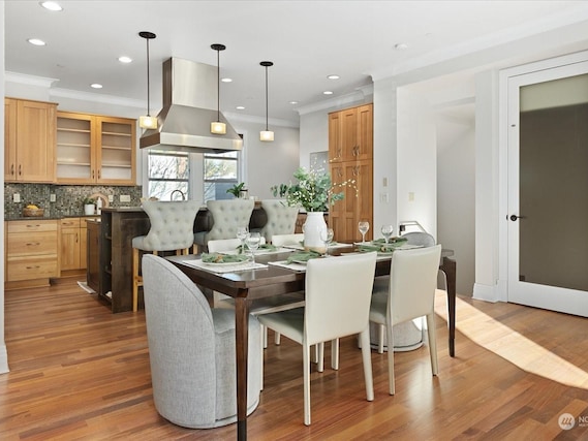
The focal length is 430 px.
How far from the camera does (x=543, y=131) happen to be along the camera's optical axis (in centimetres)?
411

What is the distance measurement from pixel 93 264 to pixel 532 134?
506 centimetres

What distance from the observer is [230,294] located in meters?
1.91

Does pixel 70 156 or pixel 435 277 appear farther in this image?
pixel 70 156

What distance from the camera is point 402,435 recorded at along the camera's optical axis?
1.91 meters

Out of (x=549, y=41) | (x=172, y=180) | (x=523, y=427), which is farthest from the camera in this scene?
(x=172, y=180)

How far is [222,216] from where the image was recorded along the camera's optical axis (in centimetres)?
441

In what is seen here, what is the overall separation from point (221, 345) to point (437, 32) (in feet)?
12.2

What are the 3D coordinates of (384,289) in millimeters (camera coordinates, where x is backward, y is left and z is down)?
(-2950, -634, 482)

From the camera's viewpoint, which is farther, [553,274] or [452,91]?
[452,91]

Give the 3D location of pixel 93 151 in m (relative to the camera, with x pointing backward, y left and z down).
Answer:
(-6.62, 3.05, -1.05)

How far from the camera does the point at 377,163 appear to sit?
18.2 feet

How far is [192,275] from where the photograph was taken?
7.20 feet

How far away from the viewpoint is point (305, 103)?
742 centimetres

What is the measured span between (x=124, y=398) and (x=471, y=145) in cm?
590

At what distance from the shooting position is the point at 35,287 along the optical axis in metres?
5.47

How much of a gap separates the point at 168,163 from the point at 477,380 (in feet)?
20.8

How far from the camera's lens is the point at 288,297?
108 inches

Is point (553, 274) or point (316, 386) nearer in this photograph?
point (316, 386)

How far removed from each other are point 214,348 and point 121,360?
4.14 feet

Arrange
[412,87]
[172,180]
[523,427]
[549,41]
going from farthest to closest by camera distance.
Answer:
[172,180], [412,87], [549,41], [523,427]

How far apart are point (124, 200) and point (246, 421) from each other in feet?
19.4

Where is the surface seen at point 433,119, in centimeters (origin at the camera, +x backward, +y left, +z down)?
(-583, -193, -140)
